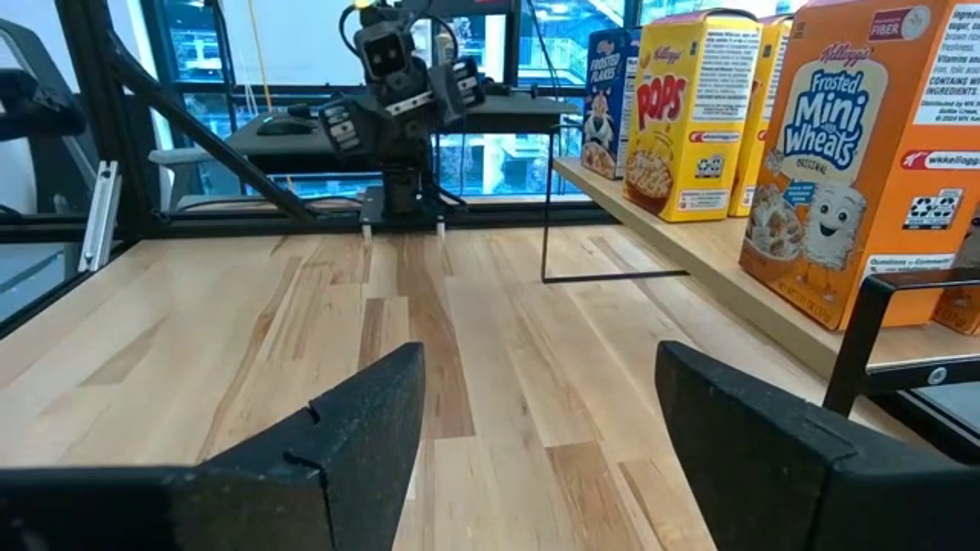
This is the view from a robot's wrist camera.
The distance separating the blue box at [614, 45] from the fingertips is 39.6 cm.
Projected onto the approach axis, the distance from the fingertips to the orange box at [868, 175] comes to 8.5 cm.
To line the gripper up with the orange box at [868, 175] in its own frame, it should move 12.4 cm right and 2.7 cm up.
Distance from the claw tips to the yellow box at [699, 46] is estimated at 25.1 cm.
